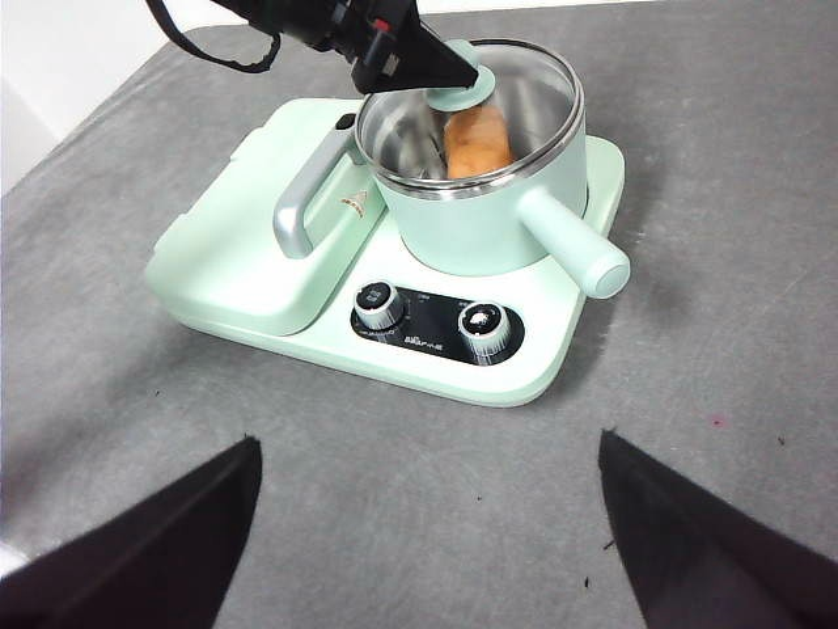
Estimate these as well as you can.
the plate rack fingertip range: Not found
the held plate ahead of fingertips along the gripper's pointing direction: Not in frame
orange-brown potato pixel: (474, 142)
